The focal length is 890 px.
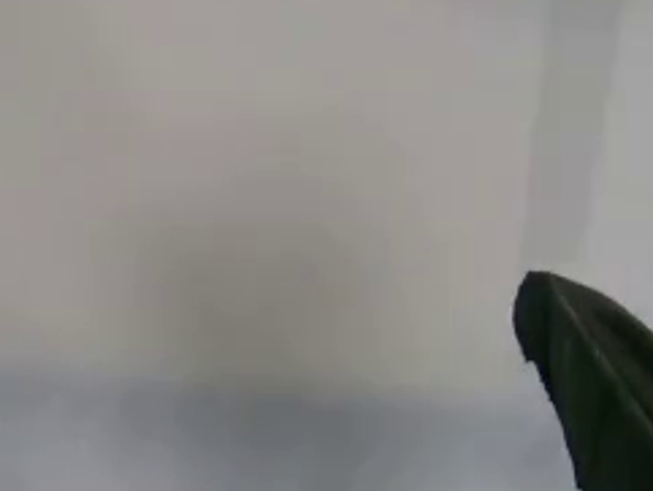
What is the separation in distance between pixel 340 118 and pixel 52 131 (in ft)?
0.470

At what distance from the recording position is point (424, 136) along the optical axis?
406 mm

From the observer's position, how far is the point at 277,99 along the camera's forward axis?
0.394 metres

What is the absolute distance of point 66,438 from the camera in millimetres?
886

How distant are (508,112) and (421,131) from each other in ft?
0.117

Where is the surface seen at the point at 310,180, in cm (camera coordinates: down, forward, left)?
(-3.1, 44.4, 1.0)

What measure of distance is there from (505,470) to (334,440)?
0.149m

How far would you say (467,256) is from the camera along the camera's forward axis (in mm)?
487

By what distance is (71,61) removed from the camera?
0.387 meters

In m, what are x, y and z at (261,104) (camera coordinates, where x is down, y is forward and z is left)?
(-0.061, 0.399, 0.030)

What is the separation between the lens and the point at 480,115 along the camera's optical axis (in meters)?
0.390

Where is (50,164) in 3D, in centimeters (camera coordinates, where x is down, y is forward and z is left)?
(-4.3, 46.0, 14.5)

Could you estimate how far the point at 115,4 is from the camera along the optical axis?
0.353 m

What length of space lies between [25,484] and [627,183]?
679 mm

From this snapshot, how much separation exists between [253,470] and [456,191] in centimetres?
48.4

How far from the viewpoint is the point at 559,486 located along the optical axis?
0.805m

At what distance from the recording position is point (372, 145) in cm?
41.6
